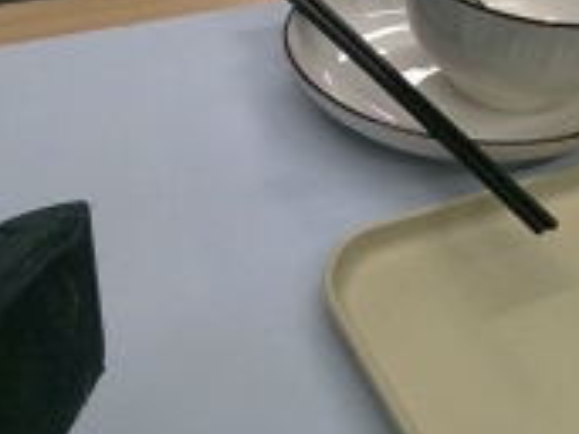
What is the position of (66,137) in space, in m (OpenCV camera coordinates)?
(-0.104, -0.038, 0.351)

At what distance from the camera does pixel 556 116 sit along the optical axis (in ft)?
1.145

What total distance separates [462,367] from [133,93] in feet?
0.734

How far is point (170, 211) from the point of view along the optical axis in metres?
0.313

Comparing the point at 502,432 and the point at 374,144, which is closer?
the point at 502,432

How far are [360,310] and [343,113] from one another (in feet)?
0.306

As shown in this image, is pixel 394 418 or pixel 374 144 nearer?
pixel 394 418

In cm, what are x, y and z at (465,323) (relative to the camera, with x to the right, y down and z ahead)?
(6.4, 3.8, 26.3)

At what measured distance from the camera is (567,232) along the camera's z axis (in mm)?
299

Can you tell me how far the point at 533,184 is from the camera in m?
0.307

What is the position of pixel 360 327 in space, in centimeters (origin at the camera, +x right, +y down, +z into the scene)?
(2.6, 3.9, 26.1)

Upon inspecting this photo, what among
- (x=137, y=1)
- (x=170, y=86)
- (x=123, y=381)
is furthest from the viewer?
(x=137, y=1)

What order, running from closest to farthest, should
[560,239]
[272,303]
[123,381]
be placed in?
[123,381]
[272,303]
[560,239]

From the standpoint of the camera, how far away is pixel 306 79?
33.2 centimetres

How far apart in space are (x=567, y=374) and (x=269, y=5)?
30.1 cm

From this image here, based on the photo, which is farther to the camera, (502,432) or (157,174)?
(157,174)

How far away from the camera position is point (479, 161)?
27.9 centimetres

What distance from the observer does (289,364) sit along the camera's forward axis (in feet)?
0.832

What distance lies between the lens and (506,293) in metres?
0.274

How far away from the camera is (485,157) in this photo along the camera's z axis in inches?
11.01

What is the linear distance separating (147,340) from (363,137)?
0.149m

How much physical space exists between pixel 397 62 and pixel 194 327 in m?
0.197
